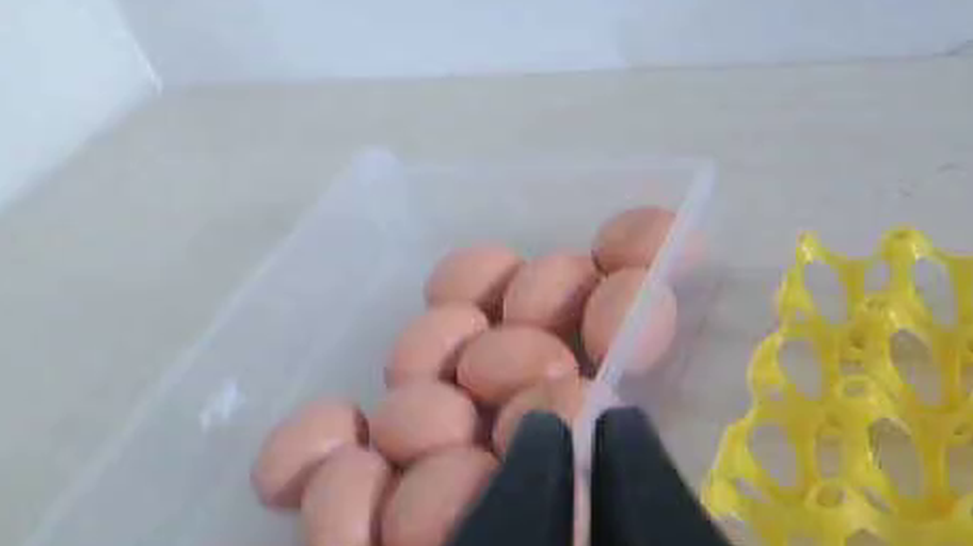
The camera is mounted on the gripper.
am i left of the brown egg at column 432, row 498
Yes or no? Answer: No.
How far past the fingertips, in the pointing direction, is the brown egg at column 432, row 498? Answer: Roughly 10.2 inches.
